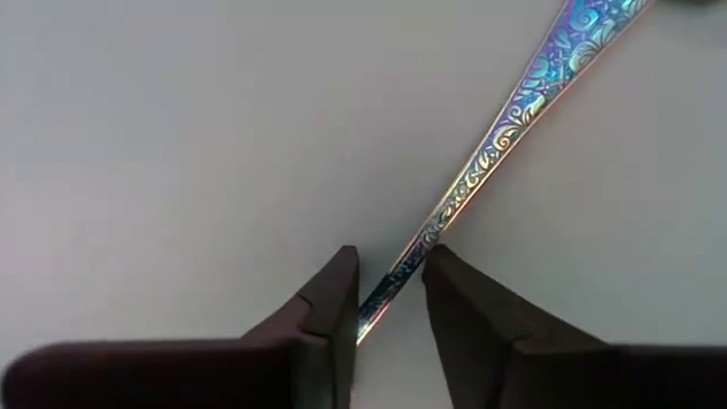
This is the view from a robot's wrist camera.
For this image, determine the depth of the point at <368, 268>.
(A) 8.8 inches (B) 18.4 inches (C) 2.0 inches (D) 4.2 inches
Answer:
(D) 4.2 inches
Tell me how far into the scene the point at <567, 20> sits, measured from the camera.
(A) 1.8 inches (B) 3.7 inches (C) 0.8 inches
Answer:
(B) 3.7 inches
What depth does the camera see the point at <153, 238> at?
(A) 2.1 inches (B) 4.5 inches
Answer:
(B) 4.5 inches
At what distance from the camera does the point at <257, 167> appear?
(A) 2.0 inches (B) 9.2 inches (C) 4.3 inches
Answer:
(C) 4.3 inches
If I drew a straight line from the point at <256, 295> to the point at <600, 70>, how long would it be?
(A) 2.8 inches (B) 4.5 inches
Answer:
(B) 4.5 inches
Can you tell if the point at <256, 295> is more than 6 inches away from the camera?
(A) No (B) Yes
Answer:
(A) No
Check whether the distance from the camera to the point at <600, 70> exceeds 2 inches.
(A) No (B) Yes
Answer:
(B) Yes
